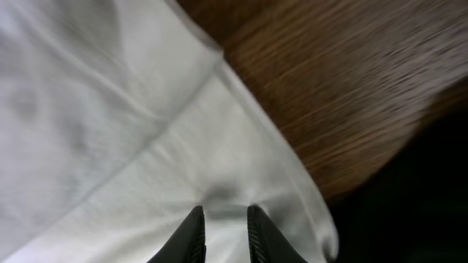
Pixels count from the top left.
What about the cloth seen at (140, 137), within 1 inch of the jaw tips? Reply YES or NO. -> NO.
